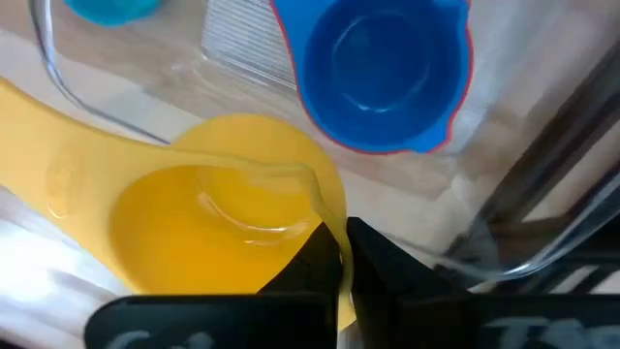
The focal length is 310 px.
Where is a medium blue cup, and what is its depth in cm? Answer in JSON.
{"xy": [373, 68], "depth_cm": 19.8}
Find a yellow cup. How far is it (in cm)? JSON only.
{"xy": [223, 223], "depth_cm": 12.8}
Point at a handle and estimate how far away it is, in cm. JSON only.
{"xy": [39, 136], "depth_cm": 8.6}
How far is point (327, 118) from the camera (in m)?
0.174
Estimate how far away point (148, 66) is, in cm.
24.1
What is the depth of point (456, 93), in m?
0.148
